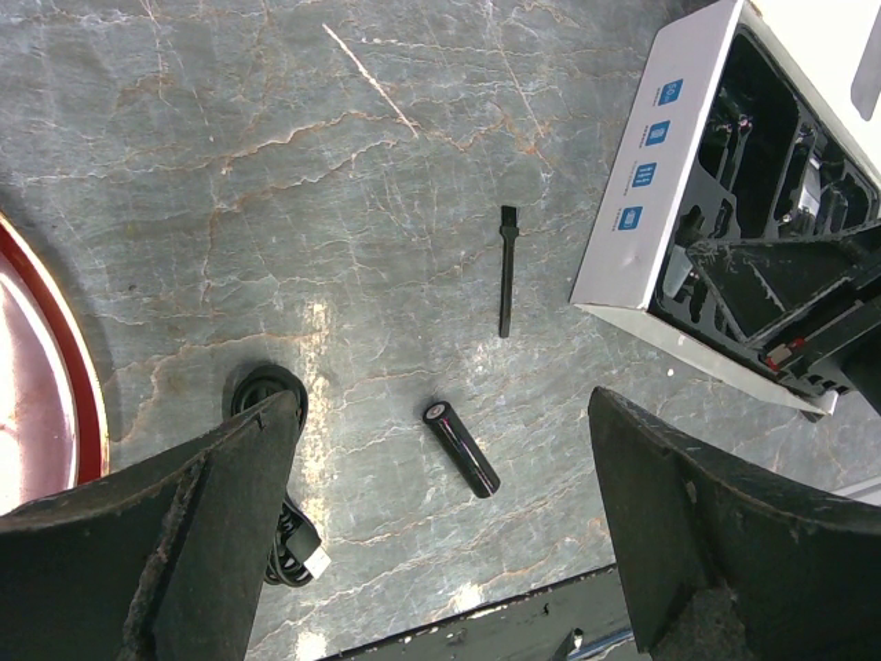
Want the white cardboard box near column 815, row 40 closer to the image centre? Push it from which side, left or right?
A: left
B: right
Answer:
B
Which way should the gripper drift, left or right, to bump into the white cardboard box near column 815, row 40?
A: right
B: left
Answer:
A
